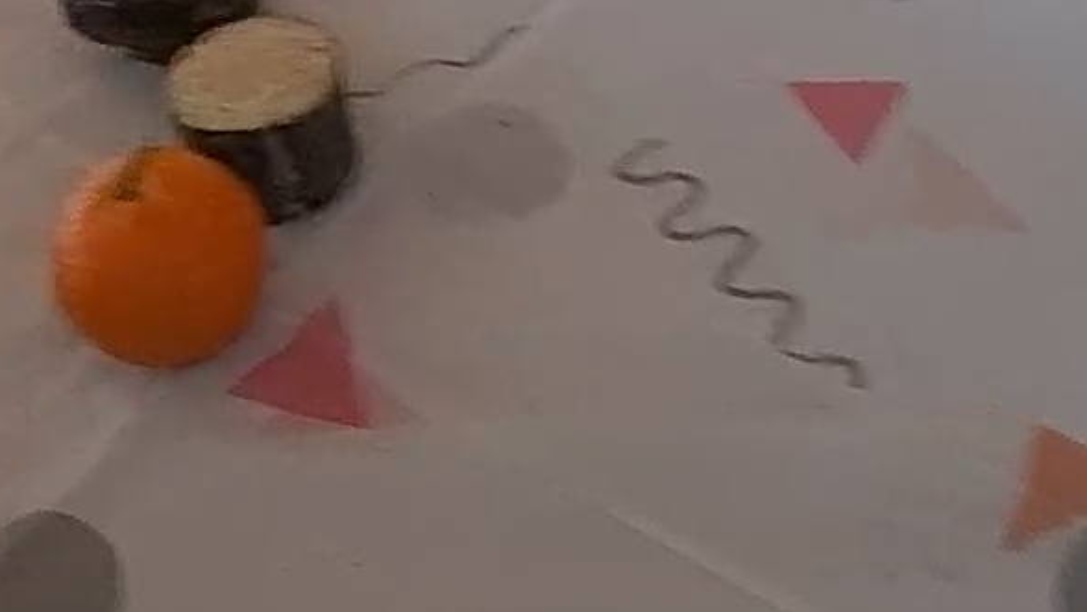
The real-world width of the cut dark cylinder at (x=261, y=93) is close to 3.1 centimetres.
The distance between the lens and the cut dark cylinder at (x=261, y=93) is 20.5 centimetres.
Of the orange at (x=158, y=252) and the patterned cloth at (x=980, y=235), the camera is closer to the orange.
